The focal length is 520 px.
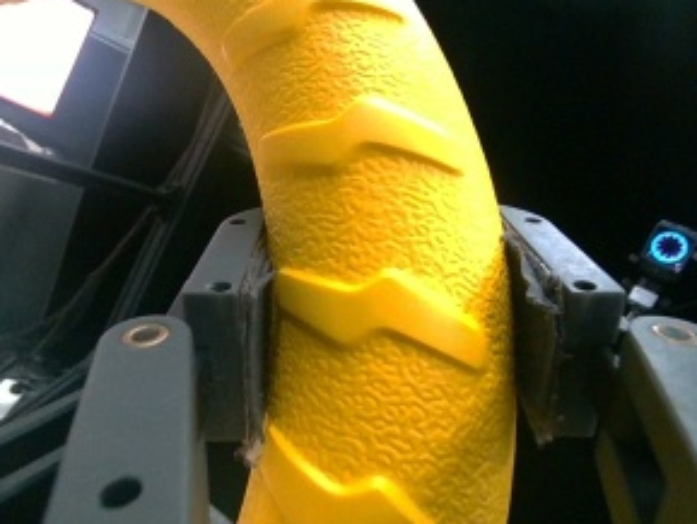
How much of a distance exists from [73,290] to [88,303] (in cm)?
8.9

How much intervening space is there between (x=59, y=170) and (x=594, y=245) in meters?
1.144

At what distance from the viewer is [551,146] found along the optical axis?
1.046 meters

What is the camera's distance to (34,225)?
1610mm

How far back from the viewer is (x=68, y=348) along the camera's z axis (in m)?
1.556

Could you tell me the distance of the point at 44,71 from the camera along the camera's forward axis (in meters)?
1.473

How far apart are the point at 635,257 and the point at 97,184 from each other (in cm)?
117.5

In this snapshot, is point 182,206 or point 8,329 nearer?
point 182,206

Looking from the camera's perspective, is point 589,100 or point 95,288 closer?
point 589,100

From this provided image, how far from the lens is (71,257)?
153.8 centimetres

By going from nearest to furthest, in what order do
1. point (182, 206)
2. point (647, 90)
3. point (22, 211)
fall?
point (647, 90) → point (182, 206) → point (22, 211)

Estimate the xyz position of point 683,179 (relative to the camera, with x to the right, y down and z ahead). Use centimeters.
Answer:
(60.7, -14.9, 94.2)

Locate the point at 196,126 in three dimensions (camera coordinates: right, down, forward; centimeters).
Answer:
(-39.4, -35.0, 134.4)

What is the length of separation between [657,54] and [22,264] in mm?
1778

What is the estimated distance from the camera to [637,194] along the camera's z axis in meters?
0.974

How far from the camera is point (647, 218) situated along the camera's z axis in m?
0.965

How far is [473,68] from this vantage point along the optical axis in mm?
1122

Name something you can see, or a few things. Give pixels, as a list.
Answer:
- yellow ring [379, 269]
